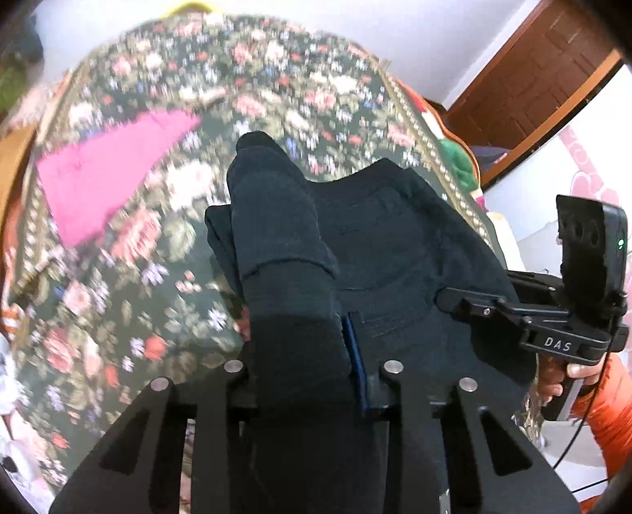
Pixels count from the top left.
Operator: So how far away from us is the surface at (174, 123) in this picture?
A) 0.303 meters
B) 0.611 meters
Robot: A
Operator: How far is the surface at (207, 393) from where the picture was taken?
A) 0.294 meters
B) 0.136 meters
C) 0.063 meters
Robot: C
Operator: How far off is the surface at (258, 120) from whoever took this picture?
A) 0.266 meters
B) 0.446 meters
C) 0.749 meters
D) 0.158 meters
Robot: A
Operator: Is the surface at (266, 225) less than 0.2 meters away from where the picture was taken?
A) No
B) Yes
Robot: B
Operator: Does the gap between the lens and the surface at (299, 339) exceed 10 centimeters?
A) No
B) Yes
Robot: A
